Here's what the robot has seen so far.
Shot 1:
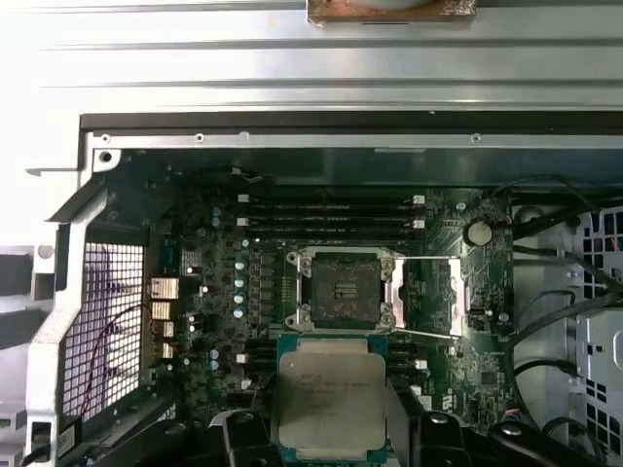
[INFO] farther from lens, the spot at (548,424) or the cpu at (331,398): the spot at (548,424)
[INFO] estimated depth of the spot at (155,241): 0.325 m
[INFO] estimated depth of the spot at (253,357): 0.327 m
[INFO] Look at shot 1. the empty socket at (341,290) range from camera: 0.333 m
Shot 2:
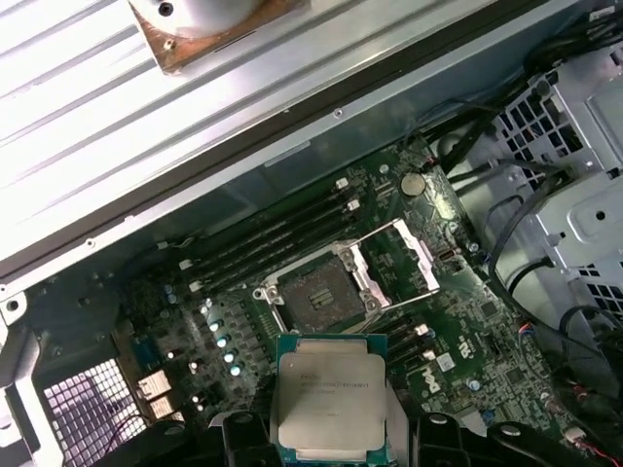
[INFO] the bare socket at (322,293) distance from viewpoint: 0.329 m
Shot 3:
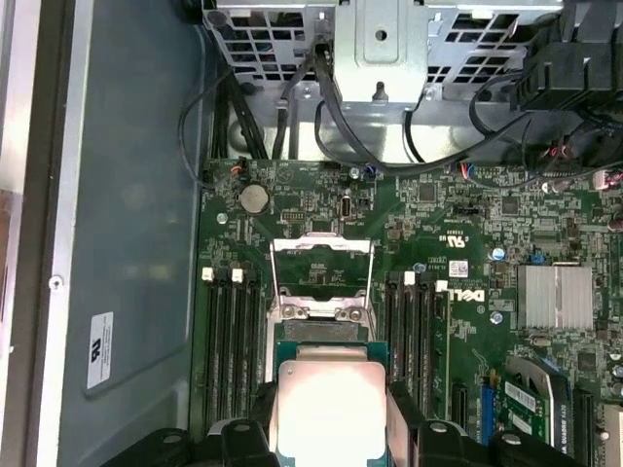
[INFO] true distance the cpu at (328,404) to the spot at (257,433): 0.050 m
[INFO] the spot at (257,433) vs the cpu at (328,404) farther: the cpu at (328,404)
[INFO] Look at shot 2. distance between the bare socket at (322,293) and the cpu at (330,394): 0.177 m
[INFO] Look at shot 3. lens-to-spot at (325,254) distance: 0.274 m
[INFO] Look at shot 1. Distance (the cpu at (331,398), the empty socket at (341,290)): 0.183 m
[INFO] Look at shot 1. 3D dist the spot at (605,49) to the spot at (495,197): 0.179 m
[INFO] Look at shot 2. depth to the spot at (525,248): 0.338 m
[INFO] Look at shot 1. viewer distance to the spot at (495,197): 0.332 m
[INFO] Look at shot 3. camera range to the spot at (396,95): 0.198 m
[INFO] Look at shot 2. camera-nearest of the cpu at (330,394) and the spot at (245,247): the cpu at (330,394)
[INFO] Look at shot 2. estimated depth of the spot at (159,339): 0.335 m
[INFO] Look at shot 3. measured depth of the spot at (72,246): 0.129 m
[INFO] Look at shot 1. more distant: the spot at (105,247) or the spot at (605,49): the spot at (605,49)
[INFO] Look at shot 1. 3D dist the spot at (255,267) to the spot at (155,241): 0.087 m
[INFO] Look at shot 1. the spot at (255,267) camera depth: 0.339 m
